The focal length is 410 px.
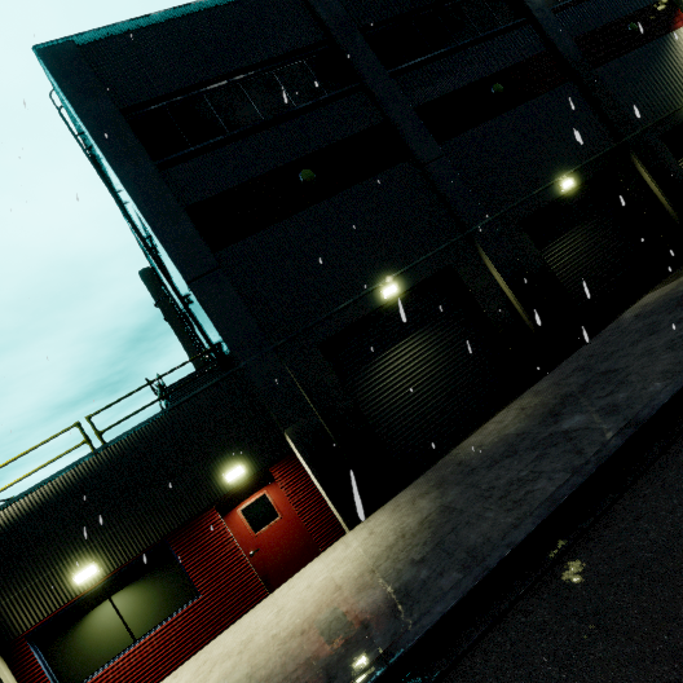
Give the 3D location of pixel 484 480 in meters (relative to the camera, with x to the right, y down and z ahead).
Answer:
(2.79, 2.74, 7.88)

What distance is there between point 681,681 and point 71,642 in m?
10.7

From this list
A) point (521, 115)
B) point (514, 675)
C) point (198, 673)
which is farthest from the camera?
point (521, 115)

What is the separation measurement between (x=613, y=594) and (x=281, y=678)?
4684mm

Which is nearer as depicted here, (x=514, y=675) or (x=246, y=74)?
(x=514, y=675)

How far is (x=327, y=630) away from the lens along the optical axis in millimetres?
6261

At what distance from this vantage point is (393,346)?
12.0 metres

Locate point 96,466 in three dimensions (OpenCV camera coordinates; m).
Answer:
(-5.55, 2.87, 9.39)

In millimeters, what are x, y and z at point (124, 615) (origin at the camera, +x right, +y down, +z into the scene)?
(-4719, 6002, 8865)

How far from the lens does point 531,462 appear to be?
7.37 metres

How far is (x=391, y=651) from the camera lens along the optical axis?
4.86m

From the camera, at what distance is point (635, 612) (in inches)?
146

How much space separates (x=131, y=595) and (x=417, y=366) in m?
8.92

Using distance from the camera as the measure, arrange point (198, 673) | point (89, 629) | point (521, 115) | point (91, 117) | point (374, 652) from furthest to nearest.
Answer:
point (521, 115), point (91, 117), point (89, 629), point (198, 673), point (374, 652)

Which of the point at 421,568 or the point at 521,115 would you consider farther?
the point at 521,115

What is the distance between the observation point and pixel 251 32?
13.3 meters

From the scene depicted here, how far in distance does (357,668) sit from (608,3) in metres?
24.4

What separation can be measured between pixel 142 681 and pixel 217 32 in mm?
17061

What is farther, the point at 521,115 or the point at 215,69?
the point at 521,115

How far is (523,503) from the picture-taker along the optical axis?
244 inches

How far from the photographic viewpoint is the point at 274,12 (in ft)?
44.9

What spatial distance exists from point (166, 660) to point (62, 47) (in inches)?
607

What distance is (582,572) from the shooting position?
4.57 meters
